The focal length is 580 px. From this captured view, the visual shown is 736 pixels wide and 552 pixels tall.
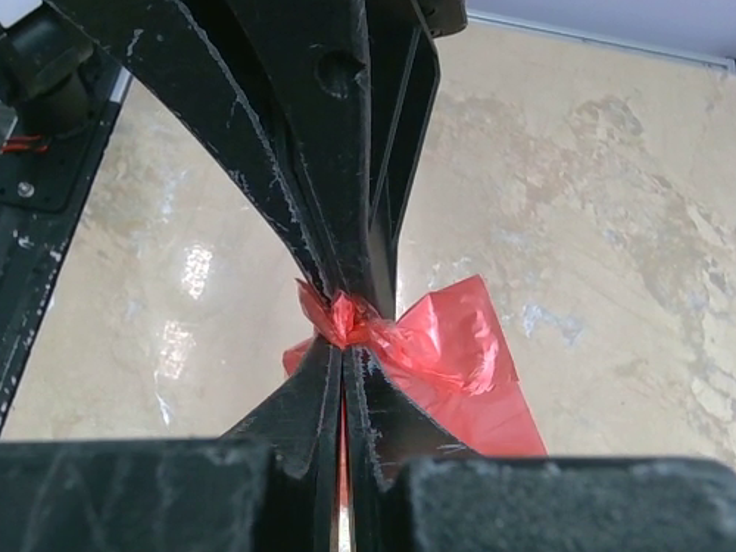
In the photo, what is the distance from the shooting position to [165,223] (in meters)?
0.52

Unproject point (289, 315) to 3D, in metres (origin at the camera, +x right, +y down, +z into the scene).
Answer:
(-0.069, 0.034, 0.502)

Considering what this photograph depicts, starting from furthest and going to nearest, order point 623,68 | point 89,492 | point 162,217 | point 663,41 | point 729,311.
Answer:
point 663,41 > point 623,68 > point 729,311 > point 162,217 > point 89,492

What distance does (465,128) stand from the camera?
0.60m

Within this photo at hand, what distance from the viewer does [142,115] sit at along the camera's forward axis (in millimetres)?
562

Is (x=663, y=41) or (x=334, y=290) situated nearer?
(x=334, y=290)

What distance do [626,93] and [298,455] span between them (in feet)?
2.27

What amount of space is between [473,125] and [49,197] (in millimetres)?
417

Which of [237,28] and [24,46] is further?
[24,46]

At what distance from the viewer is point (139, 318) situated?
484 millimetres

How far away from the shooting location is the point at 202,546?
30mm

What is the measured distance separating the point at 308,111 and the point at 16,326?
461 millimetres

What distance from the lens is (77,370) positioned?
0.46 m

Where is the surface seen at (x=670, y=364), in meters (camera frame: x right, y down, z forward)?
(0.274, 0.080, 0.532)

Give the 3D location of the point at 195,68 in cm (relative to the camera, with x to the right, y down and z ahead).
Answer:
(-3.1, -3.7, 10.1)

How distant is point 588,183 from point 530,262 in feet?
0.39

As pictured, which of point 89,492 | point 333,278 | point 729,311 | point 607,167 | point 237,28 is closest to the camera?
point 89,492

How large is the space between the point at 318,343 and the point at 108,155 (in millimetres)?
488

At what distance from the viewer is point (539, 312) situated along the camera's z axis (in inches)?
21.04

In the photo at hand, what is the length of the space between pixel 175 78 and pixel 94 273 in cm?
44.2

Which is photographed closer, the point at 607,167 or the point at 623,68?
the point at 607,167

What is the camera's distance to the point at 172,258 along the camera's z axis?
0.51m

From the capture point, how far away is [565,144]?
0.61 m
